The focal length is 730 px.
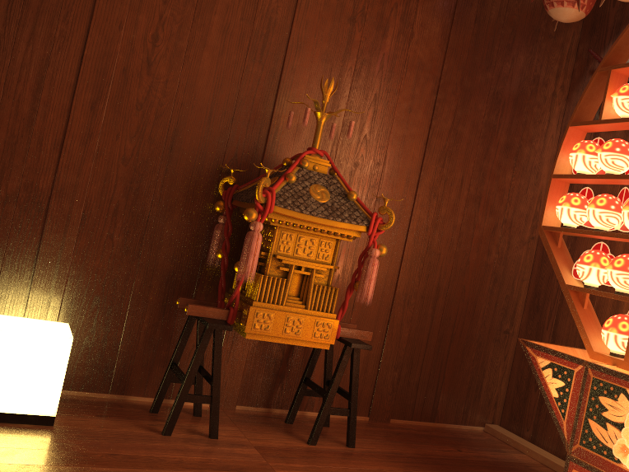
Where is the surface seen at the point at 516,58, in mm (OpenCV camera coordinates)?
(1075, -950, 3780)

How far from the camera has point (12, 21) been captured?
2.94 meters

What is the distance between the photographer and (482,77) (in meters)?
3.71

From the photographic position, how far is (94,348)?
10.3 feet

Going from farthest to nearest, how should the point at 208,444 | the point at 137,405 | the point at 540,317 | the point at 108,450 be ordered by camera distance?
the point at 540,317 > the point at 137,405 > the point at 208,444 > the point at 108,450

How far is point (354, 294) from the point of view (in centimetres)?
355

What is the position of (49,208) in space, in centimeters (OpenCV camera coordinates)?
(-104, -11, 303)

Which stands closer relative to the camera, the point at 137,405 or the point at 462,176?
the point at 137,405

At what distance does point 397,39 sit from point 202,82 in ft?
3.21

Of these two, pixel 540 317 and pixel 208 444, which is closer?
pixel 208 444

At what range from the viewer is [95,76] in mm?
3048

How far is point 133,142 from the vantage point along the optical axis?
3.13 metres

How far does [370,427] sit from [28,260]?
1.69m

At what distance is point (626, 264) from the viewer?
249 cm

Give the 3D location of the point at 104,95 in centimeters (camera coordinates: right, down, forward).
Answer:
(-85, -57, 307)

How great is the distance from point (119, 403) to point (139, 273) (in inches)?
21.2

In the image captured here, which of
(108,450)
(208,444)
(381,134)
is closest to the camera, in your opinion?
(108,450)

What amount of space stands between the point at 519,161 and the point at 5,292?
2532 mm

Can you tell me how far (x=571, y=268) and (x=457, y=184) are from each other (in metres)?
0.99

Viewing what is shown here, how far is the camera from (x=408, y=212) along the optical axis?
3619mm

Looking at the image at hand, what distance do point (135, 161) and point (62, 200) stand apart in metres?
0.32

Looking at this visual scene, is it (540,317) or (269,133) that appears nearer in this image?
(269,133)

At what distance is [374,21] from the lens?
3.47 metres
